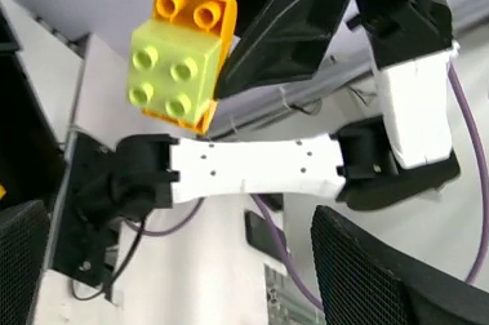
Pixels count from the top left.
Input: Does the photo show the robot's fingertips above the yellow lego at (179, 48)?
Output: No.
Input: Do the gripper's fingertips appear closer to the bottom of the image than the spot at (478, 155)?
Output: Yes.
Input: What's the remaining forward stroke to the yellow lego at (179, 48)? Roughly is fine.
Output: Around 0.07 metres to go.
